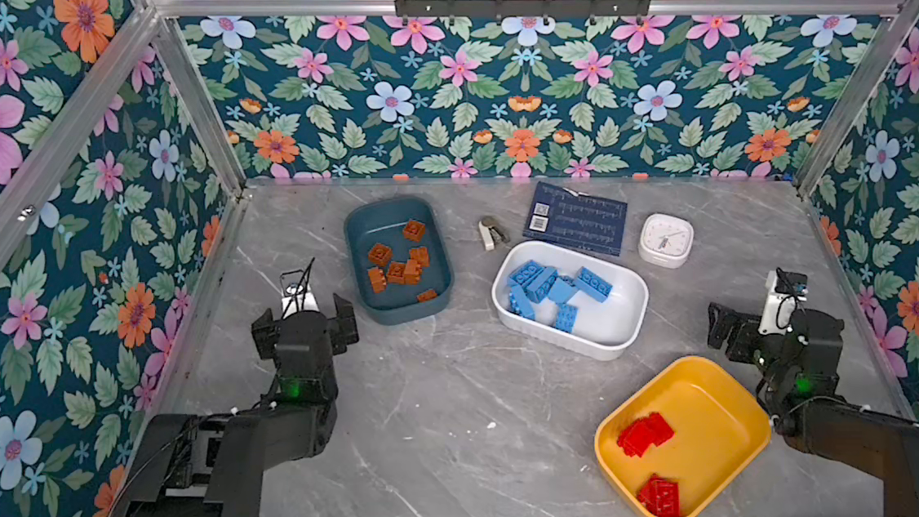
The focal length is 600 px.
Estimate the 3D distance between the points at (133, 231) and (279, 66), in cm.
36.5
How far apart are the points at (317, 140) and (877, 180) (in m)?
1.031
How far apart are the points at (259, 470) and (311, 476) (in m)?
0.400
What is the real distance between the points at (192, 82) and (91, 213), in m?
0.311
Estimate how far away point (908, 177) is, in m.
0.970
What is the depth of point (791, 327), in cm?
72.9
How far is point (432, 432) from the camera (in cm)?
90.0
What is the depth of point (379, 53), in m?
1.036
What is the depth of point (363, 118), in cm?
114.2
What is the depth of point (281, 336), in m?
0.707
